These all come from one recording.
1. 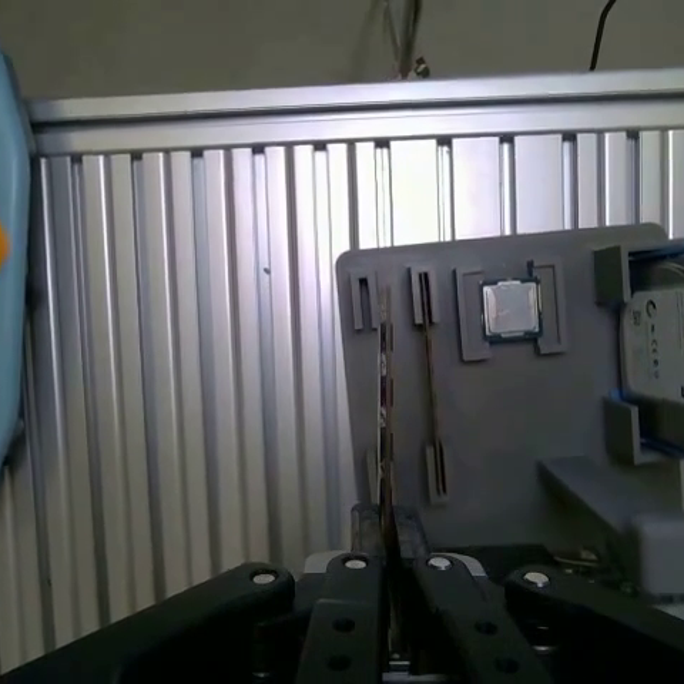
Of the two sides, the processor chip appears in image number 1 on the right.
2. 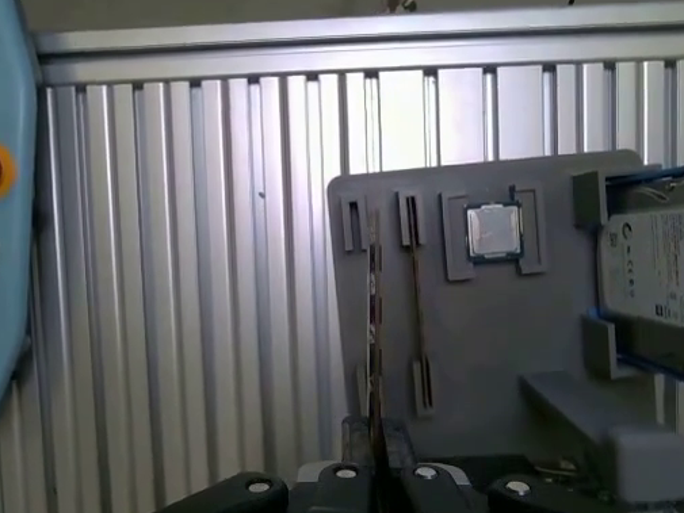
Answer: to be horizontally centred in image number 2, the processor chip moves left.
